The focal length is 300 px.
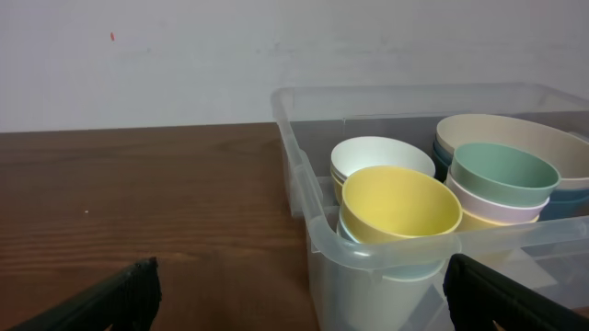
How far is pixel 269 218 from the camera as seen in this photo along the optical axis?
14.51 inches

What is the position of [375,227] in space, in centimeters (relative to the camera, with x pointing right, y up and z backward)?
(4.5, -3.5, -17.2)

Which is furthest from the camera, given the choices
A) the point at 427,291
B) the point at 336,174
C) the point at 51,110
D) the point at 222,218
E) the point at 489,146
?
the point at 51,110

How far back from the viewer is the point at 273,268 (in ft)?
0.995

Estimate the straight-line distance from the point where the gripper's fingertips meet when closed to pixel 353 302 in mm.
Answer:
119

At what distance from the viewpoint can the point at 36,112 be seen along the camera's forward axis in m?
0.546

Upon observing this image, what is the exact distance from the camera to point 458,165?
9.50 inches

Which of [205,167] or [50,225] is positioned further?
[205,167]

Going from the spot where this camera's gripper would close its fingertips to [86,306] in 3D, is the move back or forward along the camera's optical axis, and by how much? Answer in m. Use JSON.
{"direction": "back", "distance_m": 0.031}

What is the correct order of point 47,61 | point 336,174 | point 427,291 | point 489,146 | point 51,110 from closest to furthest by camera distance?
point 427,291, point 489,146, point 336,174, point 47,61, point 51,110

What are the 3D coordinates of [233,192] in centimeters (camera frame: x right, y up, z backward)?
(-8.7, -3.6, -41.2)

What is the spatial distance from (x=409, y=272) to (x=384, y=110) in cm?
27.7

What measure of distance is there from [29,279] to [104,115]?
0.364m

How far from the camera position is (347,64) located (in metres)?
0.573

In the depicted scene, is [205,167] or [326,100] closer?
[326,100]

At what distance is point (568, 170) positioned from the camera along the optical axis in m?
0.333

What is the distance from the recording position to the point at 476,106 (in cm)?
42.1

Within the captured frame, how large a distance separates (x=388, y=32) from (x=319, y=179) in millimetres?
323

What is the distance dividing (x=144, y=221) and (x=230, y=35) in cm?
34.4

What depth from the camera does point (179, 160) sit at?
0.482 metres

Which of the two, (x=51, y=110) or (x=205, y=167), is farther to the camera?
(x=51, y=110)

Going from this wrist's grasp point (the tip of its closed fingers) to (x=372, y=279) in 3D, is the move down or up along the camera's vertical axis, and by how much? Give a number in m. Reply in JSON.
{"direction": "down", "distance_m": 0.032}

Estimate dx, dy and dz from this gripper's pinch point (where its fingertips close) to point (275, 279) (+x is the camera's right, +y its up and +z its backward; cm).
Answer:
(-1.9, -7.7, -19.6)

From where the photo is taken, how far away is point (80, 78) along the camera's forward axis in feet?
1.727

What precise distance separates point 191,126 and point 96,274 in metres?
0.358

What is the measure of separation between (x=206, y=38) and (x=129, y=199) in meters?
0.302

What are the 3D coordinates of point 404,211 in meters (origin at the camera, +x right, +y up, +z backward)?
(0.081, -0.034, -0.224)
